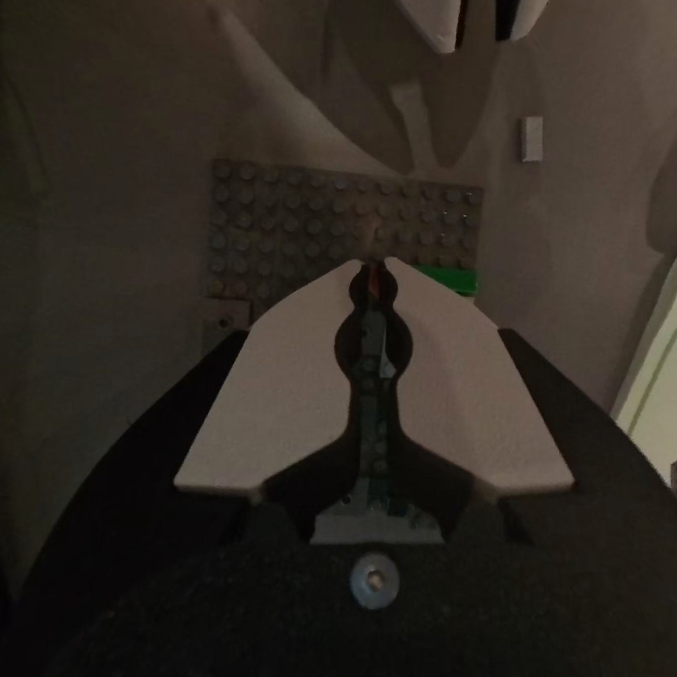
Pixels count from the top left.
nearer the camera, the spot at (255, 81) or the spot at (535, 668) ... spot at (535, 668)
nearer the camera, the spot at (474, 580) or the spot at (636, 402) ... spot at (474, 580)
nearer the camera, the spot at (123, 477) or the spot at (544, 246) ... spot at (123, 477)
